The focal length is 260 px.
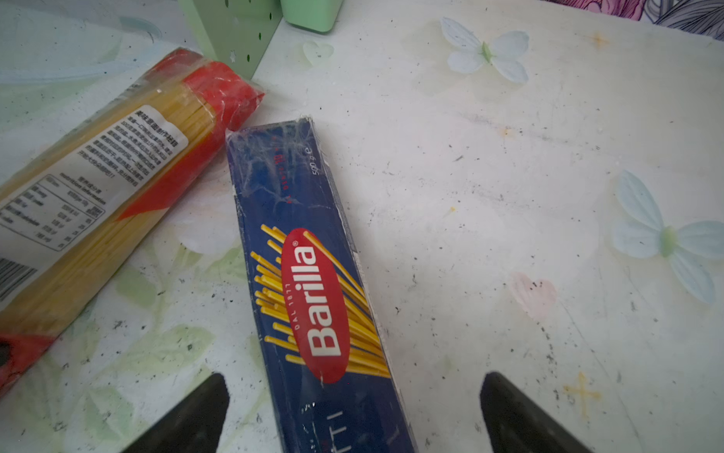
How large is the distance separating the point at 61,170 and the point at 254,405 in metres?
0.180

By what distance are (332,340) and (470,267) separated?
12.6cm

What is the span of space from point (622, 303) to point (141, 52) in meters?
0.484

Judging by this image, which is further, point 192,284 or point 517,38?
point 517,38

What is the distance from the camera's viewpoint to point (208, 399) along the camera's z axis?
2.98 inches

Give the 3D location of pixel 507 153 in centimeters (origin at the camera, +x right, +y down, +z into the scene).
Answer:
(13.7, -6.4, 25.4)

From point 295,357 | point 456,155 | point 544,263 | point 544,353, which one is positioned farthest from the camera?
point 456,155

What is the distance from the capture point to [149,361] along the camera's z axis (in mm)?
164

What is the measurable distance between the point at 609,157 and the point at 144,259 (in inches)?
16.42

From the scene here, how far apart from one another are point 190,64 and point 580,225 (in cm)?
34.8

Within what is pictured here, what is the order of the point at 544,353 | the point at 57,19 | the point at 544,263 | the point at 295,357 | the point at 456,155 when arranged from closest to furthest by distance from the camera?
1. the point at 295,357
2. the point at 544,353
3. the point at 544,263
4. the point at 456,155
5. the point at 57,19

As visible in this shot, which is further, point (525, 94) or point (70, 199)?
point (525, 94)

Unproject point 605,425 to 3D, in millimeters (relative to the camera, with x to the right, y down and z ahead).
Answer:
(164, 125, 175)

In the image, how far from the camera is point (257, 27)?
253mm

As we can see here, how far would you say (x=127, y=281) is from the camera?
0.593 ft

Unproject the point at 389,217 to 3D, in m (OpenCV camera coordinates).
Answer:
(0.022, -0.006, 0.218)

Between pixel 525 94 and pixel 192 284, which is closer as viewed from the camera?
pixel 192 284

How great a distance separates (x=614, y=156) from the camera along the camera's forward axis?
26.4cm

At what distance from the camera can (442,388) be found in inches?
6.85

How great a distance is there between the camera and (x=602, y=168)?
0.256 meters

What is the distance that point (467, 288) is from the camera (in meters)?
0.202

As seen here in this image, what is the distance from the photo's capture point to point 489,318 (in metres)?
0.194

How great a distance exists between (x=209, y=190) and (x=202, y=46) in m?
0.102
